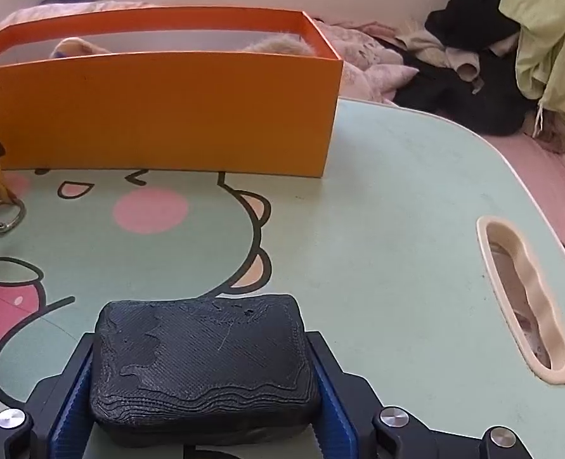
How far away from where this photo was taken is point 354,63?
82.4 cm

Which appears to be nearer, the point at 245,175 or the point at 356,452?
the point at 356,452

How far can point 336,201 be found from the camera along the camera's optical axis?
0.657 feet

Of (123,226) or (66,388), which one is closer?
(66,388)

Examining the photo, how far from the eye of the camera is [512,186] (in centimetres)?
24.4

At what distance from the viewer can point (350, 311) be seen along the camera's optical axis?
0.148 metres

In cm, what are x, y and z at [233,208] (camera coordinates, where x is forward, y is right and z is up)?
(18.6, -2.3, 1.0)

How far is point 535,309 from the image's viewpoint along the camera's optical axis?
0.172 metres

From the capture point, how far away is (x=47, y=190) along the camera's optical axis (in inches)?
7.09

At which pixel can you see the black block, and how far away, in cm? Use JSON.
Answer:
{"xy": [205, 368], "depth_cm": 9.2}

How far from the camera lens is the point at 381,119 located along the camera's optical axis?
28.8 cm

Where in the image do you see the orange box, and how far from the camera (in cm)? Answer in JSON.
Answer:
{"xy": [137, 114], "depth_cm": 17.6}

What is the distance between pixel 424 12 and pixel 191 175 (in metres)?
1.331

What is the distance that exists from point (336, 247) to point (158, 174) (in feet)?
0.329

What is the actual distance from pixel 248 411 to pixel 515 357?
0.119 m

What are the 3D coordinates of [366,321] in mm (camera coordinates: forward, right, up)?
(145, 33, -34)

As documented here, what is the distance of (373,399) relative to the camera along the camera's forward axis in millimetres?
85

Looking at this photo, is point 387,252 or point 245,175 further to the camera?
point 245,175

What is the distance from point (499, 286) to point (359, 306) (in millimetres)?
77
